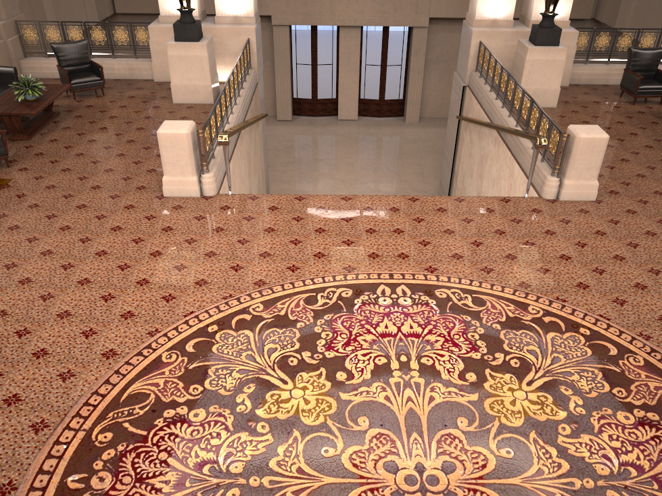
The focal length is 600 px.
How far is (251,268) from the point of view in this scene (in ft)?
19.8

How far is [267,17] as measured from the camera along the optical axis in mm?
18213

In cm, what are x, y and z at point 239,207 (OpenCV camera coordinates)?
(-110, -48, 721)

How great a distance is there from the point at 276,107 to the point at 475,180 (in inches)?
378

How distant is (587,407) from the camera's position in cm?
438

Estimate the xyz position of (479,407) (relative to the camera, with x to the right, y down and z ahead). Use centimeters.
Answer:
(111, 119, 437)

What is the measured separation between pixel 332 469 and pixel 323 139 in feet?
48.3

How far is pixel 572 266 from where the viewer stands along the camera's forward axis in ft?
20.1

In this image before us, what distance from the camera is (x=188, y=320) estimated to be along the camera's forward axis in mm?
5268

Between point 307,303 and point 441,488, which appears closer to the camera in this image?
point 441,488

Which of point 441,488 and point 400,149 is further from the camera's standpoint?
point 400,149

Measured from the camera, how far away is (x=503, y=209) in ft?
23.8

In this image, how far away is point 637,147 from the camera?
9052 millimetres

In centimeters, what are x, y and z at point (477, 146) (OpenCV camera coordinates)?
(259, -178, 1077)

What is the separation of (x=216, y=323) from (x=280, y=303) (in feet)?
2.08

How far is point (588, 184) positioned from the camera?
737cm

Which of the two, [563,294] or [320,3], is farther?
[320,3]

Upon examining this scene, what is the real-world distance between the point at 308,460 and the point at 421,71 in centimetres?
1615

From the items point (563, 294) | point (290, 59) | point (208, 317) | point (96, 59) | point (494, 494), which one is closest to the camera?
point (494, 494)

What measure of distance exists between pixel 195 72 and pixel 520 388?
8.02m

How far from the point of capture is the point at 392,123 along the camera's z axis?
19102 millimetres

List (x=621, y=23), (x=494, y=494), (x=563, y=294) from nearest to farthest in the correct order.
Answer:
1. (x=494, y=494)
2. (x=563, y=294)
3. (x=621, y=23)

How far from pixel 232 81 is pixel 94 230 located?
3.84m
